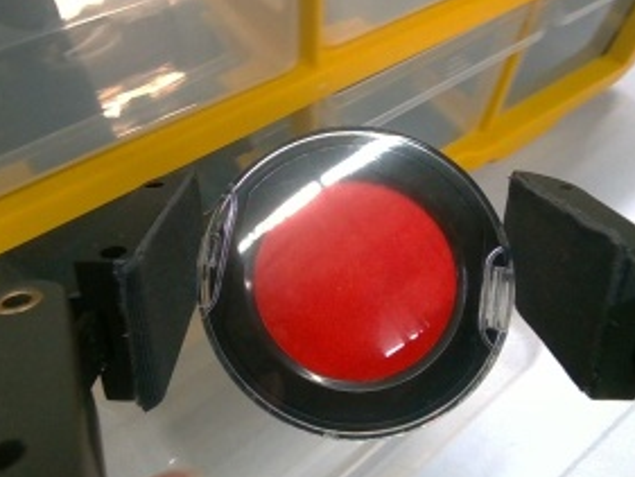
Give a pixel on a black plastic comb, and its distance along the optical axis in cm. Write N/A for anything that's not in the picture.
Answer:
N/A
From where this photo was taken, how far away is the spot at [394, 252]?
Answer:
Judging by eye, the spot at [394, 252] is 8.9 centimeters from the camera.
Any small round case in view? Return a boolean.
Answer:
true
